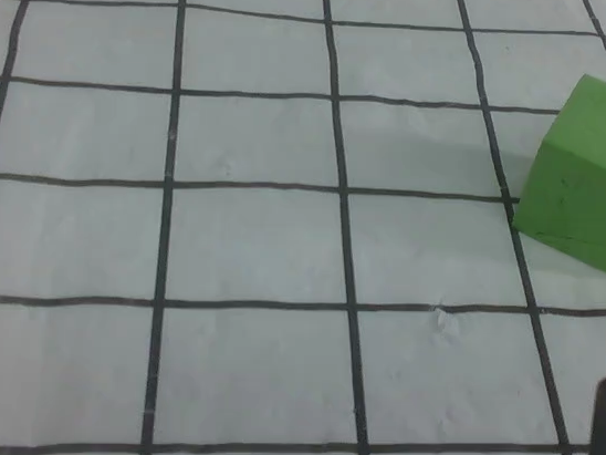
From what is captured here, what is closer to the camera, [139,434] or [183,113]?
[139,434]

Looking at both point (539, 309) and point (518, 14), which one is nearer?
point (539, 309)

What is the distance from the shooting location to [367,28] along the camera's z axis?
0.341 meters

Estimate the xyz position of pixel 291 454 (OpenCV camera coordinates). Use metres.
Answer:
(-0.003, 0.052, 0.232)

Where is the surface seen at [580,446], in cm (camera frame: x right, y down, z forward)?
(6.7, 5.3, 24.1)

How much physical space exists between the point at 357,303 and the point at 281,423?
4.1cm

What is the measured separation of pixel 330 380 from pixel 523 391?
0.049m

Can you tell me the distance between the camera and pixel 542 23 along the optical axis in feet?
1.170

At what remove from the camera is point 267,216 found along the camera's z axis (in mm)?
279

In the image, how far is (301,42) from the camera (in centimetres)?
33.2

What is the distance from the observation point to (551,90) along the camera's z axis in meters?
0.332

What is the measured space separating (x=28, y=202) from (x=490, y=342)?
0.129 meters

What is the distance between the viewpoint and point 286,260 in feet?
0.884

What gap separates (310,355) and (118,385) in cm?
4.7

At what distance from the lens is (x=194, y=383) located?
9.53 inches

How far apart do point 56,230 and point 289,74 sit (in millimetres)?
94

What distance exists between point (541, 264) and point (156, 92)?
127mm

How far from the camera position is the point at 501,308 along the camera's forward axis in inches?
10.51

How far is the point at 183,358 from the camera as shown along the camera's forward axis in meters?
0.246

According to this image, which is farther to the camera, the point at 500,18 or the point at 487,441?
the point at 500,18

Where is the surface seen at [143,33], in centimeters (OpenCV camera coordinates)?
(-5.2, -6.3, 32.5)
